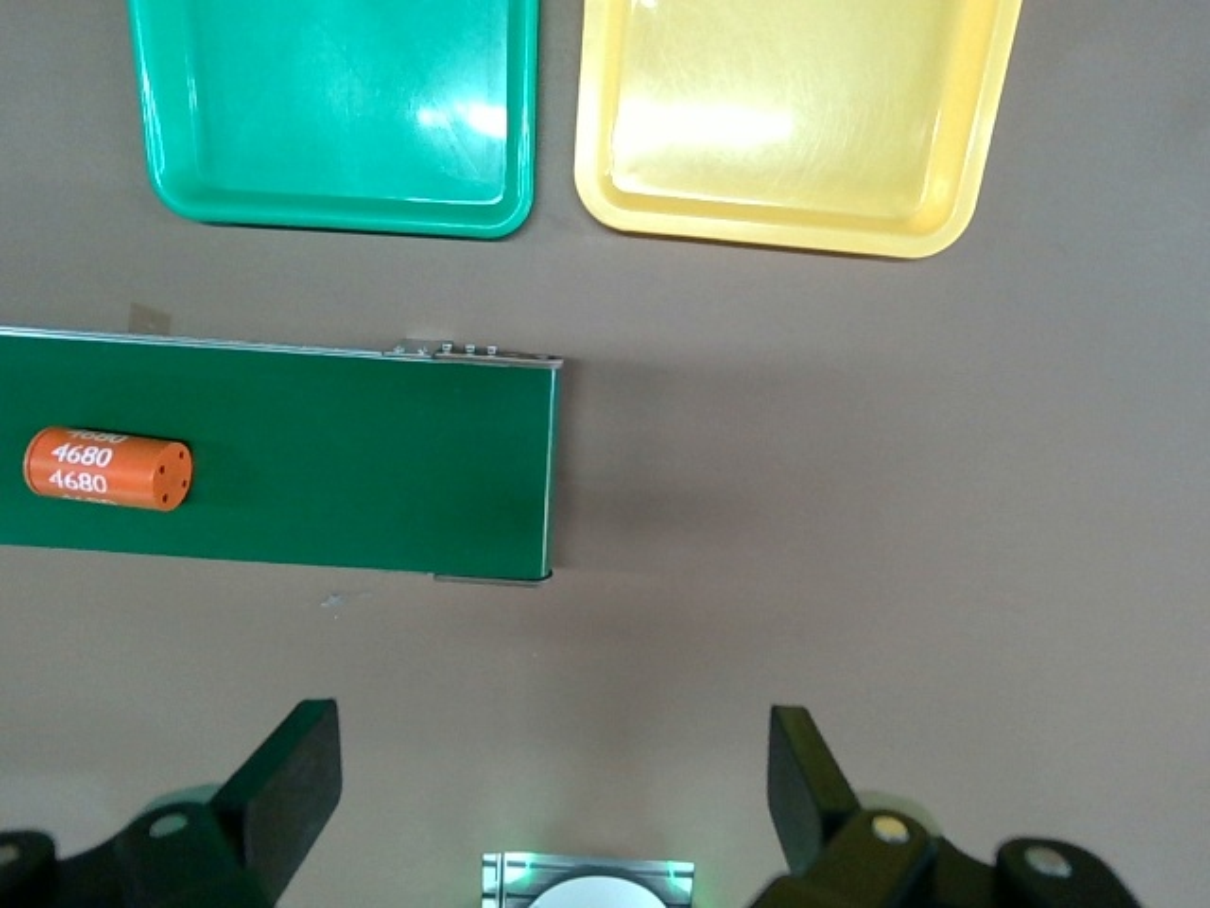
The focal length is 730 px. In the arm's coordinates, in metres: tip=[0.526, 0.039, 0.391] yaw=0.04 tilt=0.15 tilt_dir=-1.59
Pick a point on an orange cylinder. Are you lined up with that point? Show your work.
Orange cylinder: at (82, 464)
Going straight down, the gripper lands at: (594, 395)
Offset right in the image ≈ -0.326 m
Offset up in the image ≈ -0.024 m
Image right, in the arm's axes = (cos(yaw), sin(yaw)) = (cos(0.04), sin(0.04)) = (0.999, 0.040)
Image up, in the arm's axes = (-sin(yaw), cos(yaw)) = (-0.040, 0.999)
Move = offset right × image right + offset up × image up = -0.326 × (0.999, 0.040) + (-0.024) × (-0.040, 0.999) = (-0.325, -0.037) m
Target = tip + move = (0.526, 0.039) + (-0.325, -0.037) = (0.201, 0.002) m
Distance to move = √((-0.325)² + (-0.037)²) = 0.327 m
Lined up (within 0.02 m)? 0.327 ≥ 0.02, so no
